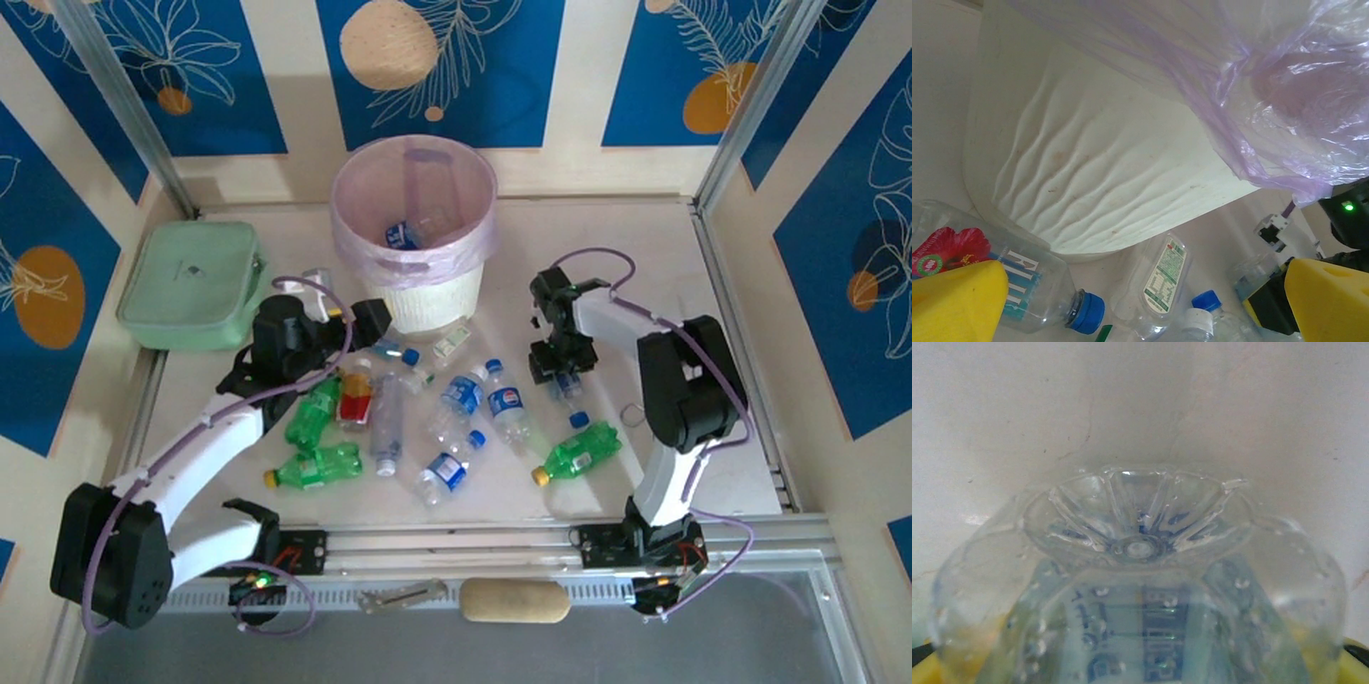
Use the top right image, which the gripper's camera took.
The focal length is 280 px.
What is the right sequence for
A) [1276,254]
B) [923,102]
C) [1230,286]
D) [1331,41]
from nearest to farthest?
[1331,41], [923,102], [1230,286], [1276,254]

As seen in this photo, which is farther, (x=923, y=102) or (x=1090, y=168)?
(x=923, y=102)

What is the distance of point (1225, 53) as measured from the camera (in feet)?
0.242

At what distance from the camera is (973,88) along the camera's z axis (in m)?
0.186

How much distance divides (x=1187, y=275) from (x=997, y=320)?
0.305 meters

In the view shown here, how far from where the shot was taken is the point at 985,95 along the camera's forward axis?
16.8 centimetres

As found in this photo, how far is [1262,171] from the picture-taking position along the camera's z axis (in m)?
0.092

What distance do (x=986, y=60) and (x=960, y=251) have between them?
4.92 inches

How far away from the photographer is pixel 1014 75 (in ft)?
0.447

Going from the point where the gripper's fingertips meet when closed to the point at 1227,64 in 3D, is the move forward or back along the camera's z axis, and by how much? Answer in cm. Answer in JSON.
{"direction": "back", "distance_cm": 1.8}

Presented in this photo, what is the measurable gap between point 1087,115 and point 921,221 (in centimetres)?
15.2

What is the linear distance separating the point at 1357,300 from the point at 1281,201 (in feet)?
2.099

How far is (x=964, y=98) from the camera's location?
0.305 m

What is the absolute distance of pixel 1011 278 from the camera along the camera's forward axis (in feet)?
0.646

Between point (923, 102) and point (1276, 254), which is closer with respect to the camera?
point (923, 102)

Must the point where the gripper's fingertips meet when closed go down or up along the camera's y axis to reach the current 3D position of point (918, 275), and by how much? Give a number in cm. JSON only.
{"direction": "down", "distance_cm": 3.0}

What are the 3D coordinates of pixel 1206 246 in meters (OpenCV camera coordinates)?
(0.095, 0.111, 0.412)

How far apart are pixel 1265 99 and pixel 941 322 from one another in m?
0.103

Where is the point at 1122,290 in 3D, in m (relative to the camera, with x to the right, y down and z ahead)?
(-0.017, 0.110, 0.254)

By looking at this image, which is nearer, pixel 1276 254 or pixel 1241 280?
pixel 1241 280

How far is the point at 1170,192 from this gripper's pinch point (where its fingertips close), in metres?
0.063

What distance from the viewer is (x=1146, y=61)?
0.270 ft

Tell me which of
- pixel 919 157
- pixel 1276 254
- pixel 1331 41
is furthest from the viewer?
pixel 1276 254

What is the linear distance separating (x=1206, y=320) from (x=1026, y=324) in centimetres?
17.7

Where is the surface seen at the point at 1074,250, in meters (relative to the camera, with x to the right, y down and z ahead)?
(-0.058, 0.069, 0.240)

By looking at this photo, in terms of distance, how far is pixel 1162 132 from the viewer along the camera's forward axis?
115 millimetres

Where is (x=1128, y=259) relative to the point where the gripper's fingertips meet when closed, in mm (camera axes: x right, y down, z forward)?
(-14, 57, 194)
